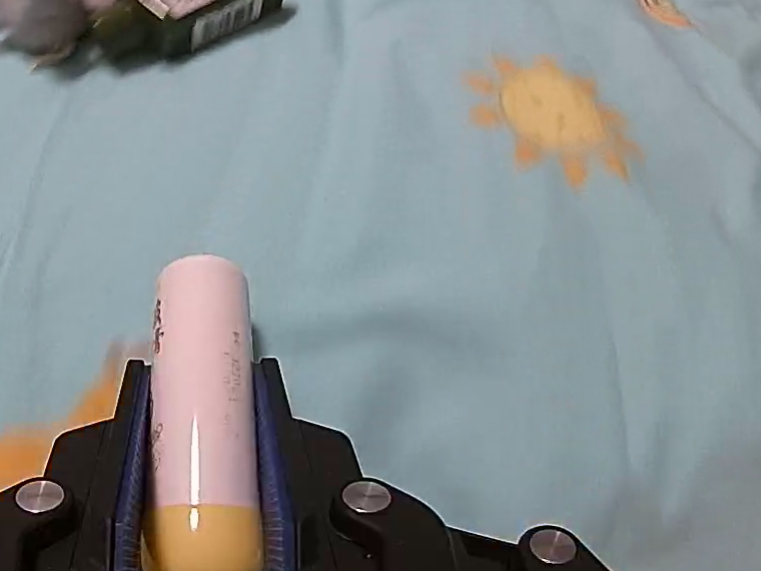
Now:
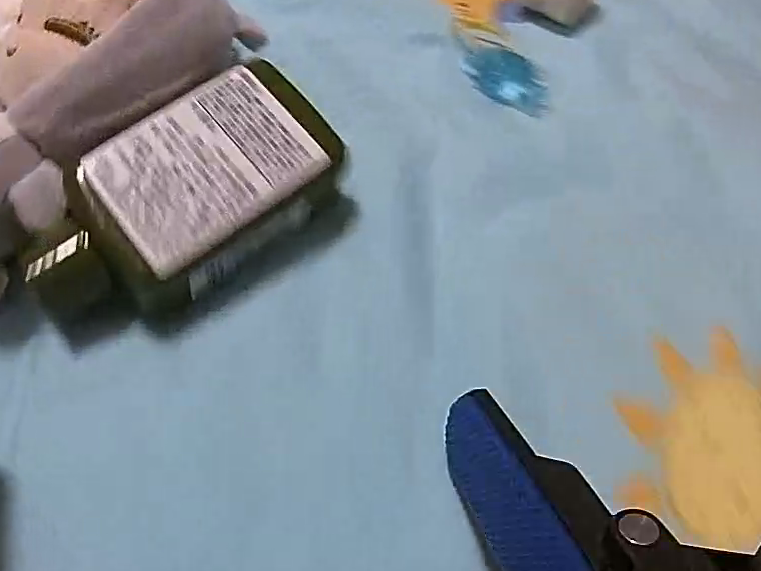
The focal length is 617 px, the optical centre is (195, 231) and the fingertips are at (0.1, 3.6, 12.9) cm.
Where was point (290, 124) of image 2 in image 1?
out of view
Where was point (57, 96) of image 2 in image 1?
out of view
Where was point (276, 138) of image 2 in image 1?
out of view
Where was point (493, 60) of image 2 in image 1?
out of view
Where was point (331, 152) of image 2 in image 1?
out of view
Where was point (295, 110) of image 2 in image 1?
out of view
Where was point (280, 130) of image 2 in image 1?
out of view
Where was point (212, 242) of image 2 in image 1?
[206, 2]
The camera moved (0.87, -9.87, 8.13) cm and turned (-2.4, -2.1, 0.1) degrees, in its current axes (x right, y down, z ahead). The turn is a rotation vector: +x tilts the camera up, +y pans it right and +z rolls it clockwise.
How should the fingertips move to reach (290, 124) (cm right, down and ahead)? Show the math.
Same point in image 1: out of view, so can't triangulate
Depth ≈ 15.0 cm
Right of the camera = (x - centre x) · depth / focal length = (290 - 195) · 15.0 / 617 = 2.3 cm
Down from the camera = (y - centre y) · depth / focal length = (124 - 231) · 15.0 / 617 = -2.6 cm
From the fingertips = (right, down, depth) - fingertips = (2.3, -2.6, 15.0) - (0.1, 3.6, 12.9) = (2.2, -6.2, 2.1) cm
Between the fingers? no
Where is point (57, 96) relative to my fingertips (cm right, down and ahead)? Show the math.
Same point in image 1: out of view, so can't triangulate
Depth ≈ 15.3 cm
Right of the camera ≈ -3.5 cm
Down from the camera ≈ -3.5 cm
From the fingertips = (right, down, depth) - fingertips = (-3.5, -3.5, 15.3) - (0.1, 3.6, 12.9) = (-3.6, -7.1, 2.4) cm
Between the fingers? no
